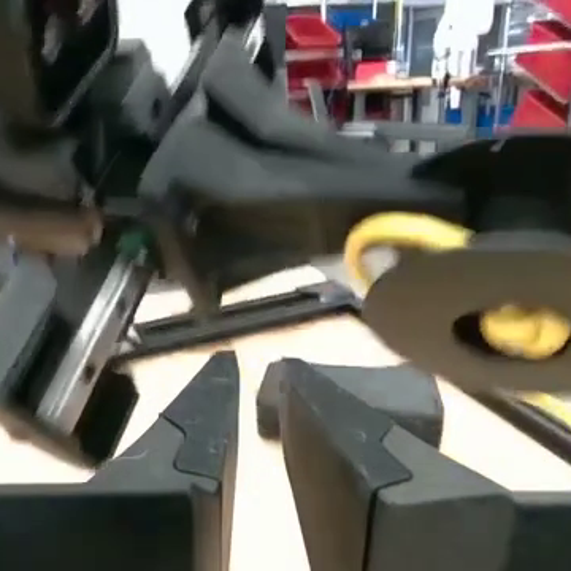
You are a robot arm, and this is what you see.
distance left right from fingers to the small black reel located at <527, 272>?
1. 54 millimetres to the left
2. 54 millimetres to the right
2
